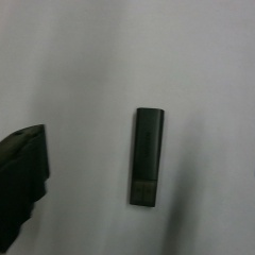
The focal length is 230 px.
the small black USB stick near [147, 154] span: 6 cm
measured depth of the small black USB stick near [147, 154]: 14 cm
